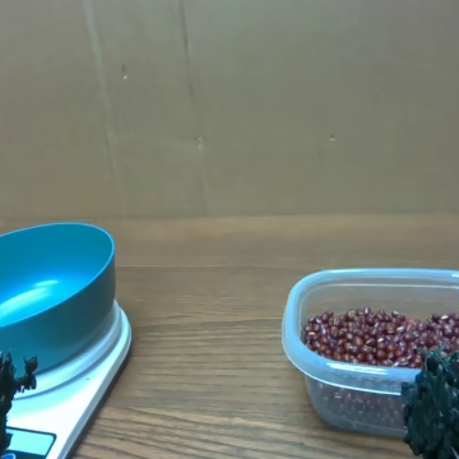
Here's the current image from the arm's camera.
Which way, and how far, should the hand shift sideways to be centered on the scale @ (51, 412)? 12 centimeters to the left
How much further along its pointing direction must the tool tip go to reach the level of the scale @ (51, 412)? 15 centimeters
L/R offset to the bowl @ (14, 298) from the tips? 20 centimeters to the left
How far forward along the gripper's axis does the bowl @ (14, 298) sit relative to the gripper's fingertips? 27 centimeters
